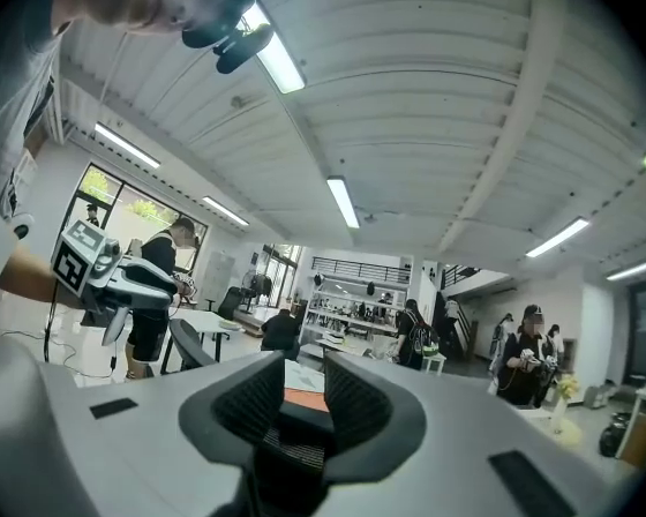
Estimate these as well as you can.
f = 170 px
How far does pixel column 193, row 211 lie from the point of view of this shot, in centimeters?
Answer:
Roughly 393.1 cm.
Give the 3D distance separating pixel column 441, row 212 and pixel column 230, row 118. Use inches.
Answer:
approx 124.7 in
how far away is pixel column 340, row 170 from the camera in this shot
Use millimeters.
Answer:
Close to 2177 mm.
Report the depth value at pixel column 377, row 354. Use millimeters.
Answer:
The depth is 2570 mm.
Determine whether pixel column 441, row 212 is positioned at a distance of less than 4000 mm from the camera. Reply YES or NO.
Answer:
YES
